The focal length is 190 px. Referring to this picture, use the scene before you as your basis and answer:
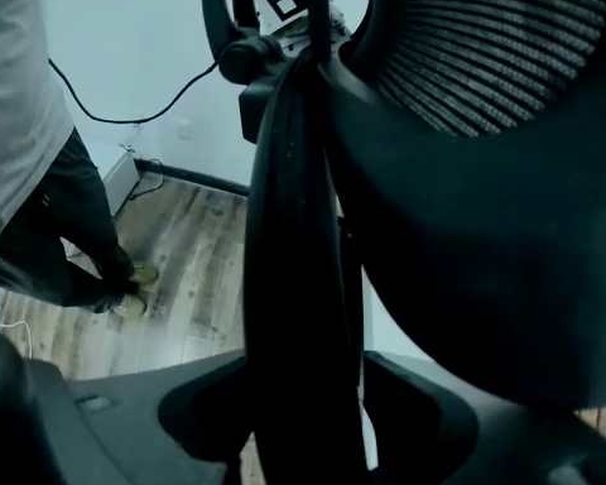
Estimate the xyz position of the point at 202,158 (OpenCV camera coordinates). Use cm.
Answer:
(-61.3, -51.4, 106.0)

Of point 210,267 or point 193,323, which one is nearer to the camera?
point 193,323

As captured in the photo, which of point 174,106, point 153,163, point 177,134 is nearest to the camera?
point 174,106

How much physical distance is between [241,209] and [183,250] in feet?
1.47

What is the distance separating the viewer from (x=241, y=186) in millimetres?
1222

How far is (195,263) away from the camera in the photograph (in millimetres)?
982

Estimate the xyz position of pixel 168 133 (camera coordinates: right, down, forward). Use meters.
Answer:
(-0.778, -0.633, 0.912)

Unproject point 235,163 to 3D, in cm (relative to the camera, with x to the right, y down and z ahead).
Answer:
(-40.8, -47.6, 108.9)

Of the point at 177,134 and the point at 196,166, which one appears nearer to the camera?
the point at 177,134

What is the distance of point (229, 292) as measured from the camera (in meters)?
0.97

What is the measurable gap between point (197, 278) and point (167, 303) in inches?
8.00

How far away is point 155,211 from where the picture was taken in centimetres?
103.8

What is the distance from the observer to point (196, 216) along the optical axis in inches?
43.71

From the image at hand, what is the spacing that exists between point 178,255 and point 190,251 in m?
0.07

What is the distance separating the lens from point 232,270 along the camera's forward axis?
3.386ft

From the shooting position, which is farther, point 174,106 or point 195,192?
point 195,192

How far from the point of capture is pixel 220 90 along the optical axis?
29.87 inches

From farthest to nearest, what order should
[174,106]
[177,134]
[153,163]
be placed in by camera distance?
[153,163], [177,134], [174,106]

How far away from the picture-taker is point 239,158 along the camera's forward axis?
3.486 ft

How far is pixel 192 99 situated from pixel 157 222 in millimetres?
715

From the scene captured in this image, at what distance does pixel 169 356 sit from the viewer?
0.73m

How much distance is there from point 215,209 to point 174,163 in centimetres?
40.8

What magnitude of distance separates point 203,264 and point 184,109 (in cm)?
84.0
